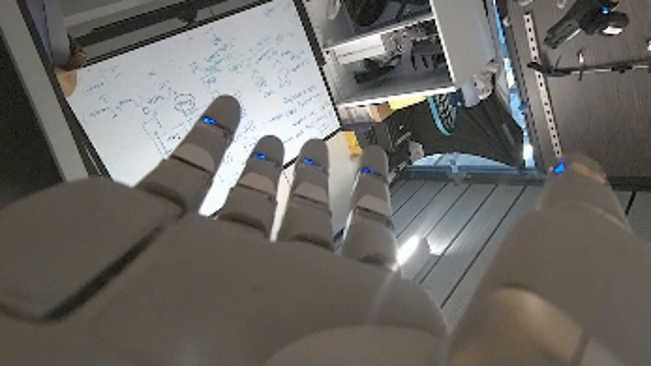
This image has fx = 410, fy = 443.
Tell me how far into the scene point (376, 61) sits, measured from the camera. Roughly 226 cm.
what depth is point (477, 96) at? Roughly 194 cm.
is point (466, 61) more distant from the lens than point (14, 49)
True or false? True.
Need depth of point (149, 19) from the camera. Roughly 181 cm.
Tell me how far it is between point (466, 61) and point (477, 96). Roughly 21 cm.
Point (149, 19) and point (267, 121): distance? Roughly 63 cm.
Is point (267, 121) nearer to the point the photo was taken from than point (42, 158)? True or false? False.
